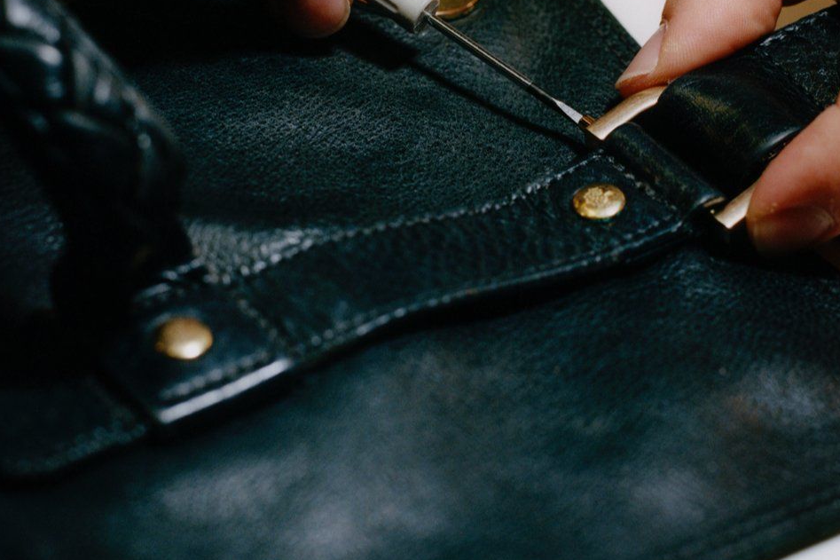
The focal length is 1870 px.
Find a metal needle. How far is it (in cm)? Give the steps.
Position in the image: (507, 71)
Opposite edges: (423, 13), (588, 126)
Apparent size = sqrt((588 - 423)^2 + (126 - 13)^2) = 200 px
True size ≈ 3.5 cm
Distance = focal length * true size / apparent size = 1870 * 3.5 / 200 = 32.7 cm
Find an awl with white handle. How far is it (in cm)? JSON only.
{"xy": [425, 11], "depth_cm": 33.6}
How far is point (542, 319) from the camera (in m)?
0.29
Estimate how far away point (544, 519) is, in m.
0.27
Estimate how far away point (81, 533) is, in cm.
25.5
